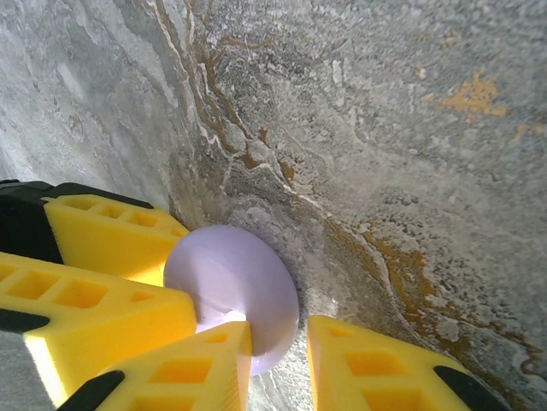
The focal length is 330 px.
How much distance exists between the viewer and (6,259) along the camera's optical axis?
3.53 inches

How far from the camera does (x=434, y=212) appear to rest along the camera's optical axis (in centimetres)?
7.0

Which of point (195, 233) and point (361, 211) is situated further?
point (195, 233)

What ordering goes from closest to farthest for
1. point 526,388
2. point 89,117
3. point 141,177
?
point 526,388
point 141,177
point 89,117

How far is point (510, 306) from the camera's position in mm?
65

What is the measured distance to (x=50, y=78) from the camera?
200 mm

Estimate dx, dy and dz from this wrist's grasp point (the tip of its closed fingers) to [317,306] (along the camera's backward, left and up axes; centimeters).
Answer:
(-0.6, -1.2, 0.5)

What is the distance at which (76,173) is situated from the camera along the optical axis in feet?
0.69

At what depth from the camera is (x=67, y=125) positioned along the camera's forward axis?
20.2cm

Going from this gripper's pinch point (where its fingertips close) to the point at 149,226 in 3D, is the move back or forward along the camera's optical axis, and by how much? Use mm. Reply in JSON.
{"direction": "forward", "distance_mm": 41}

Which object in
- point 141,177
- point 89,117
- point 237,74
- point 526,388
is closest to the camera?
point 526,388

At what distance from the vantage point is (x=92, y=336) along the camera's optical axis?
0.255 ft

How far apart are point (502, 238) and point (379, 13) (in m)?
0.05

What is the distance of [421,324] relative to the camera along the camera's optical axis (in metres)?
0.08

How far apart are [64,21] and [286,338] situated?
18.6 cm

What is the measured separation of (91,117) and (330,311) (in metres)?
0.16

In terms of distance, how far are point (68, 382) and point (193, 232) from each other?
0.05 meters

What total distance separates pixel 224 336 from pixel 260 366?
2.7 cm

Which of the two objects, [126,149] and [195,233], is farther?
[126,149]

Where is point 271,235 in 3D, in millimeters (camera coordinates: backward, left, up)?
(-106, 1, -9)

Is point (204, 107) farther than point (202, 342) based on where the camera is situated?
Yes

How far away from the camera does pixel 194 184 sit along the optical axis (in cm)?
12.7

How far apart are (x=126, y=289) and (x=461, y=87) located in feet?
0.30

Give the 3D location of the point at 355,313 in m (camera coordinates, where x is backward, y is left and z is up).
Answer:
(-0.091, -0.022, -0.029)

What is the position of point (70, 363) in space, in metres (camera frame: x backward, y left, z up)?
(-0.076, 0.047, -0.036)

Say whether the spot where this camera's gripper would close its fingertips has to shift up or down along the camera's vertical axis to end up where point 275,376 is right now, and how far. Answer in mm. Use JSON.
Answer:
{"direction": "down", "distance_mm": 28}

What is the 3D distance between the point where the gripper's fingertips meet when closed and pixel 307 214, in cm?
3.4
